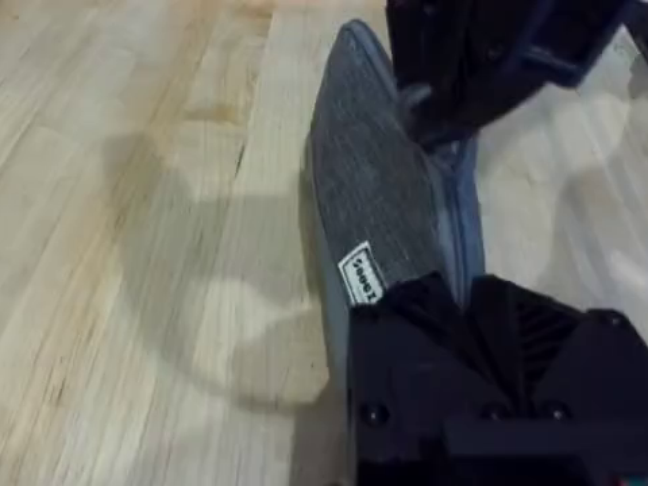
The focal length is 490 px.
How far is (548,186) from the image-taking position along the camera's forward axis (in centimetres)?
35.9

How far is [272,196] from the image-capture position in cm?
31.7

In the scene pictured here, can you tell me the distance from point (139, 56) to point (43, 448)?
0.953 ft

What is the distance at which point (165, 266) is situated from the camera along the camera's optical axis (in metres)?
0.28

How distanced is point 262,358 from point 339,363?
1.54 inches

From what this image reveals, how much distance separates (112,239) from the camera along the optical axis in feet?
0.92

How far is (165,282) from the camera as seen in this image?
26.9cm

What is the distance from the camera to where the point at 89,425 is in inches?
8.70

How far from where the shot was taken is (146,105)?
1.158 feet

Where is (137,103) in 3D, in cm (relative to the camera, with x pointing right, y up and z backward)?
(-13.2, 9.9, -35.3)

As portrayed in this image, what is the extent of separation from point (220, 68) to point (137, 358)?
244 mm

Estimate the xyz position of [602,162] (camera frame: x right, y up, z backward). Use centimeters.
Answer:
(22.2, 6.4, -38.5)

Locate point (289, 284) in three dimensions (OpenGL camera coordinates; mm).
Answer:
(-19, -23, -279)

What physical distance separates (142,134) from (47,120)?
0.200ft

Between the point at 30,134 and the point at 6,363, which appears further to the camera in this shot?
the point at 30,134

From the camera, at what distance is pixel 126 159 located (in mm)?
319

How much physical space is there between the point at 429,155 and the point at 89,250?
7.60 inches

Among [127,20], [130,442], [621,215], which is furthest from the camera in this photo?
[127,20]

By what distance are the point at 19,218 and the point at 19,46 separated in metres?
0.17

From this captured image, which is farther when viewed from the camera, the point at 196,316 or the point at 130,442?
the point at 196,316

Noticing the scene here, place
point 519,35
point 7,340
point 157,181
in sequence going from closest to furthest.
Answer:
point 519,35
point 7,340
point 157,181

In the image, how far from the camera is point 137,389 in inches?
9.19

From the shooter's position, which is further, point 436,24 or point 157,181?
point 157,181
